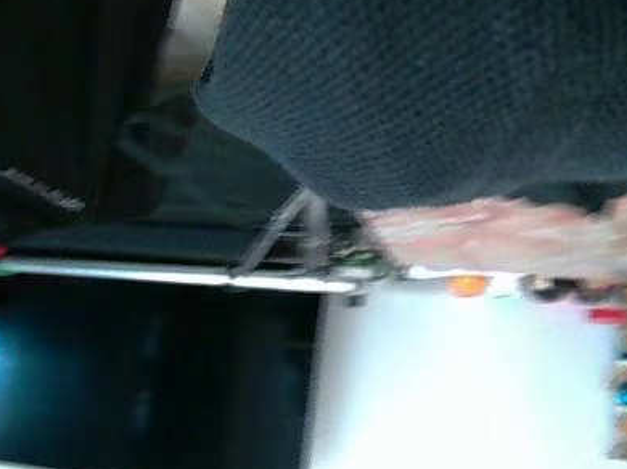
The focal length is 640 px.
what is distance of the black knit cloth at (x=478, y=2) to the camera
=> The depth is 8 centimetres.
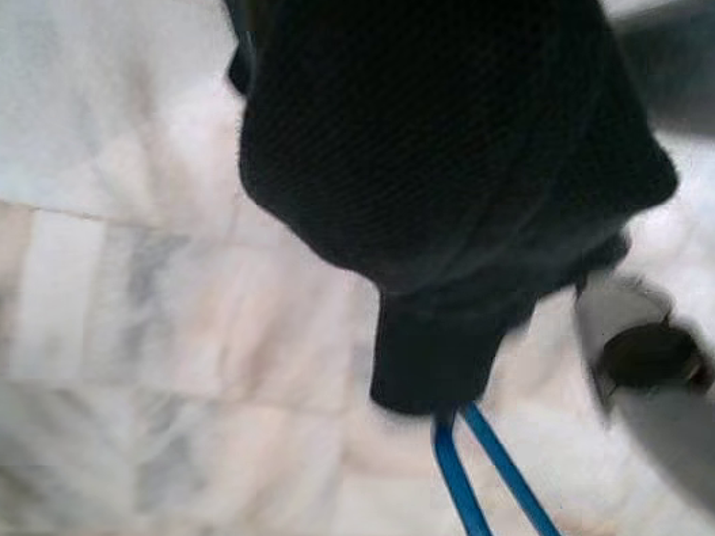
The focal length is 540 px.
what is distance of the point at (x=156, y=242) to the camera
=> The depth is 79 centimetres.
